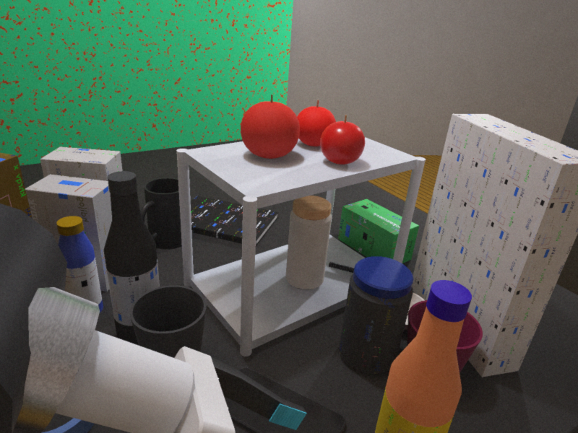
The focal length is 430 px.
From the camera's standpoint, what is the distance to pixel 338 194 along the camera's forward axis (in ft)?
3.430

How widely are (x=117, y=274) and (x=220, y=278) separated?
0.665ft

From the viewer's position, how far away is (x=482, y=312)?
0.550 metres

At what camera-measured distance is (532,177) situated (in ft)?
1.512

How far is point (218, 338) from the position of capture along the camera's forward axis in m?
0.588

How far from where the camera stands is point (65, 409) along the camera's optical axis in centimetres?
24.9

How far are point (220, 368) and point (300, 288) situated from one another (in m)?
0.321

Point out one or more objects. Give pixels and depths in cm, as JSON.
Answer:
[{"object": "box", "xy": [500, 230], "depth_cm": 51.1}, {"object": "bottle", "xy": [428, 368], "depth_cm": 34.2}, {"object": "jar", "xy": [376, 314], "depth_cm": 50.1}]

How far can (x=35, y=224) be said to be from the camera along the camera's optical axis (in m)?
0.276

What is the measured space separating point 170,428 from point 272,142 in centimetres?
35.7

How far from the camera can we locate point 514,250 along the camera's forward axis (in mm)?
491

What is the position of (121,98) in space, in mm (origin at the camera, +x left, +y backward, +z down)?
(441, -1132, -310)

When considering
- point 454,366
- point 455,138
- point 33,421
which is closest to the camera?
point 33,421

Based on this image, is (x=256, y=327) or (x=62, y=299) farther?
(x=256, y=327)

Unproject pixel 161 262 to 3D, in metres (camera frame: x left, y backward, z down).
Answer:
(0.219, -0.741, 0.079)

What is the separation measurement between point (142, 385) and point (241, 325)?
281 millimetres

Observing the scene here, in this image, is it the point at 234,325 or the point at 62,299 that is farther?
the point at 234,325

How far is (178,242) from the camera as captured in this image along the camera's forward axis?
2.560 ft
